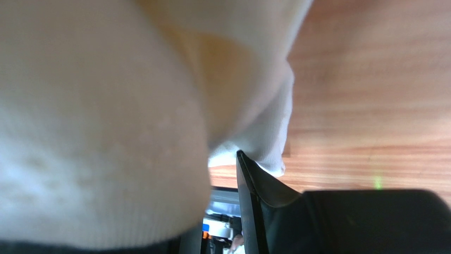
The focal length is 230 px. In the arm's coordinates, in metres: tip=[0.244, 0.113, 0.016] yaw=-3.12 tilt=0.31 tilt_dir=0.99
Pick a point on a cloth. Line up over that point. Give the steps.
Cloth: pixel (146, 83)
Where the gripper would land: (221, 152)
Gap right in the image ≈ -0.018 m
Gap up in the image ≈ 0.090 m
Image right, in the arm's axes = (cos(yaw), sin(yaw)) = (cos(-3.12), sin(-3.12)) = (-1.000, -0.022)
Image up, in the arm's axes = (-sin(yaw), cos(yaw)) = (0.022, -1.000)
Move = gap right * image right + gap up * image up = -0.018 * (-1.000, -0.022) + 0.090 * (0.022, -1.000) = (0.020, -0.090) m
Target = tip + move = (0.244, 0.113) + (0.020, -0.090) = (0.264, 0.023) m
Length of the move = sqrt(0.020^2 + (-0.090)^2) = 0.092 m
Lined up already (within 0.02 m)? 0.092 >= 0.02, so no
